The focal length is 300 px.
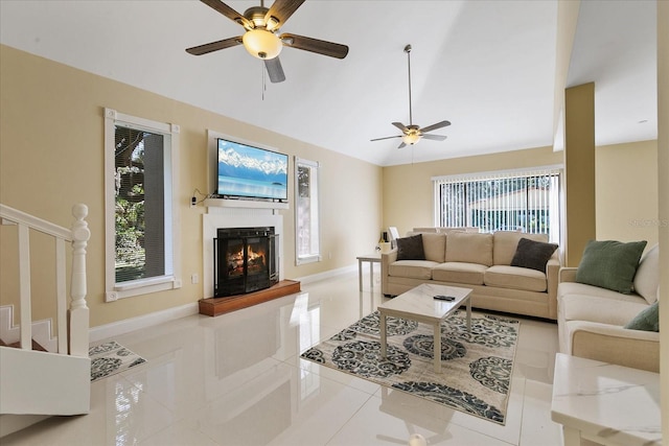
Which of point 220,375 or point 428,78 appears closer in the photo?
point 220,375

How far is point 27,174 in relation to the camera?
2576 millimetres

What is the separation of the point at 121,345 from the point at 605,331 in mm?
3582

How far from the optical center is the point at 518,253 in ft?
12.4

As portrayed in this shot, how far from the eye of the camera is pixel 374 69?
458 cm

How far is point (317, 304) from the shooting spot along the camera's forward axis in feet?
13.2

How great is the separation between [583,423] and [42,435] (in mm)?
2543

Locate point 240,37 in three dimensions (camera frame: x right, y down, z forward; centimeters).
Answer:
(-68, -135, 216)

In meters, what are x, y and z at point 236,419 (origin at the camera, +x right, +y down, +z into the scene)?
(-0.57, 1.15, 1.74)

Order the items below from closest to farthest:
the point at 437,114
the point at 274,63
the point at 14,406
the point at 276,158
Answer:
the point at 14,406 → the point at 274,63 → the point at 276,158 → the point at 437,114

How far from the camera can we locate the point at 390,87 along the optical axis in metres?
5.08

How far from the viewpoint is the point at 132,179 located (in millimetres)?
3316

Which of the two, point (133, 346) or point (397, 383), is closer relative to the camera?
point (397, 383)

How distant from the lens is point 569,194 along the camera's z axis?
331cm

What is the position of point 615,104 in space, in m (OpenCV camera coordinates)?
(3.57, -1.50, 3.79)

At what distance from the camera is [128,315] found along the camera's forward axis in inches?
124

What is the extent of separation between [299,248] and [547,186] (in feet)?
17.1

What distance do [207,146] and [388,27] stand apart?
9.32 ft

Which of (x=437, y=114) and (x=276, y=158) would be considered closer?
(x=276, y=158)

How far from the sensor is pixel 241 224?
4285 mm

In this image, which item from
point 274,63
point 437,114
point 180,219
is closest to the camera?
point 274,63

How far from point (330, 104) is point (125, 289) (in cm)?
381

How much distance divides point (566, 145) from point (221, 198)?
164 inches
